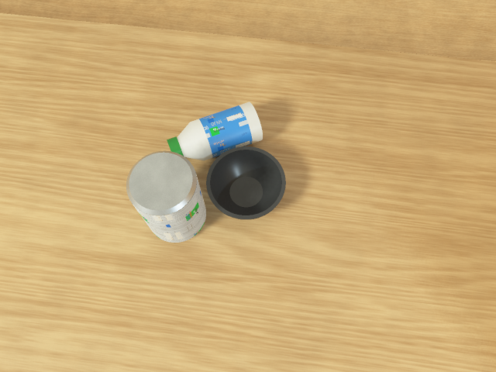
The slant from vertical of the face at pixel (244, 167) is 43°.
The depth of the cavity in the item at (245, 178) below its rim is 3.3cm.
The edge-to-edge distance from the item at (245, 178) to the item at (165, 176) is 0.7cm.
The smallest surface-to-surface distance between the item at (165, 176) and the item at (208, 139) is 2.8cm.
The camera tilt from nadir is 23°.
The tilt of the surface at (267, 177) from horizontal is 49°.
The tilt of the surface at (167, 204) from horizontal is 1°.
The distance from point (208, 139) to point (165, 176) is 10.5cm.
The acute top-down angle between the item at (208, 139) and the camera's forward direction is 69°.
